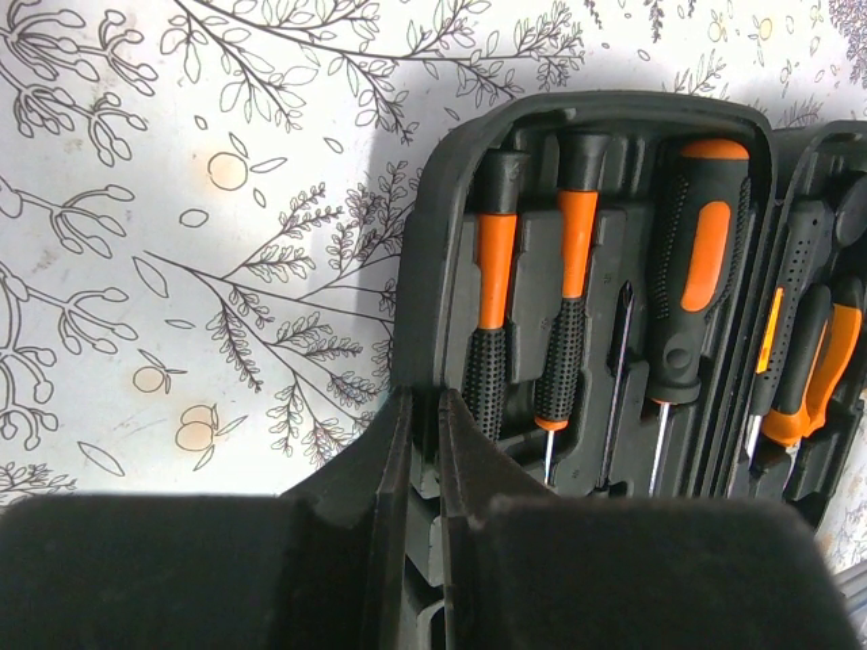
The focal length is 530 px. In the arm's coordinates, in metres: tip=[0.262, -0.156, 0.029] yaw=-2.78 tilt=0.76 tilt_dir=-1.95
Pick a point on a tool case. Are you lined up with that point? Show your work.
Tool case: pixel (440, 312)
Spot straight below the gripper: (389, 372)
Error right in the picture ≈ 0.000 m
Error up in the picture ≈ 0.028 m
Picture right, in the arm's axes = (cos(yaw), sin(yaw)) = (cos(-2.78), sin(-2.78)) = (-0.935, -0.354)
Picture up, in the arm's axes = (-sin(yaw), cos(yaw)) = (0.354, -0.935)
Move = error right × picture right + error up × picture up = 0.000 × (-0.935, -0.354) + 0.028 × (0.354, -0.935) = (0.010, -0.026) m
Goal = tip + move = (0.262, -0.156) + (0.010, -0.026) = (0.272, -0.182) m
Length of the move = √(0.010² + (-0.026)²) = 0.028 m
Lined up (within 0.02 m)? 0.028 ≥ 0.02, so no
